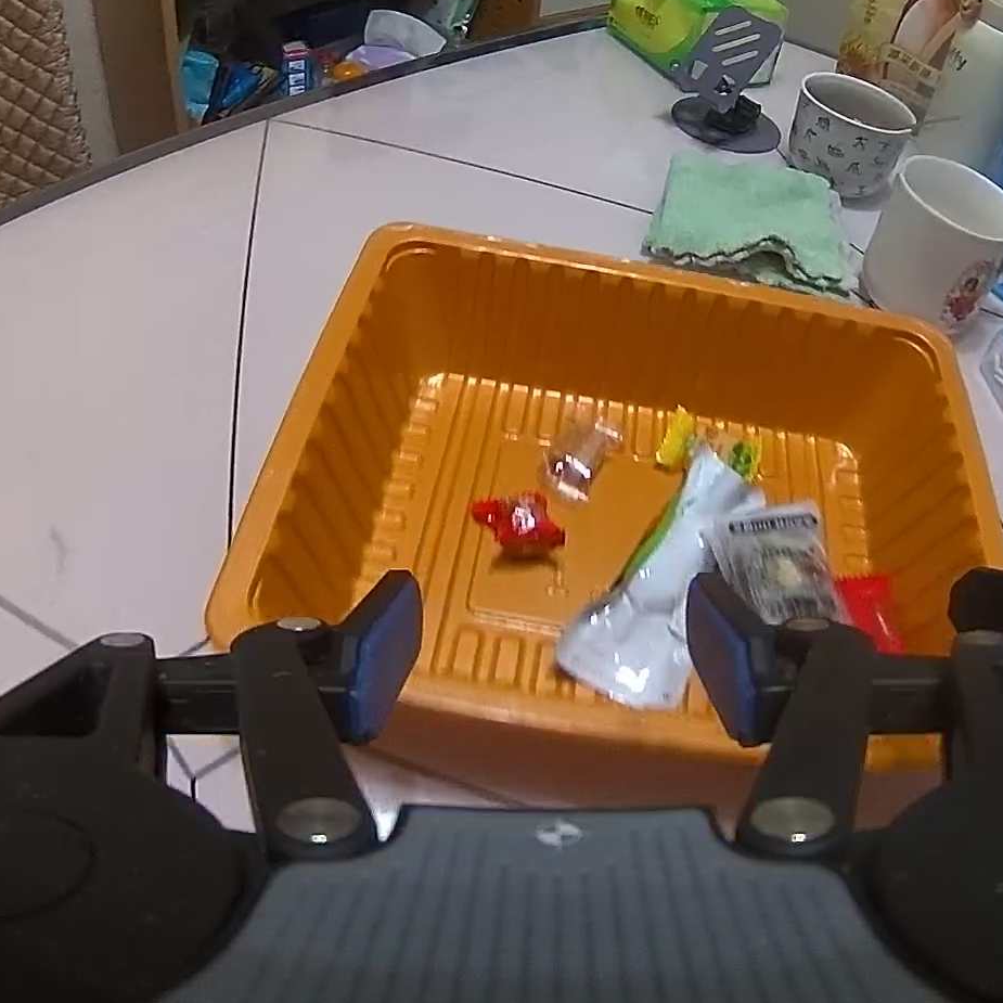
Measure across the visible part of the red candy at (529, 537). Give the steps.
True size ~ 3.0 cm
Edge pixels: (501, 498), (545, 559)
Apparent size = sqrt((545 - 501)**2 + (559 - 498)**2) = 75 px
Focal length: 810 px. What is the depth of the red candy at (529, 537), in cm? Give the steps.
Depth = focal length * true size / apparent size = 810 * 3.0 / 75 = 32.4 cm
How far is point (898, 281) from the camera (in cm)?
43.6
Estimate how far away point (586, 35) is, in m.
0.696
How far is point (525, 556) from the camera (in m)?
0.322
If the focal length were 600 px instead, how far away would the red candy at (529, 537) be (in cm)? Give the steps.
Depth = focal length * true size / apparent size = 600 * 3.0 / 75 = 24.0 cm
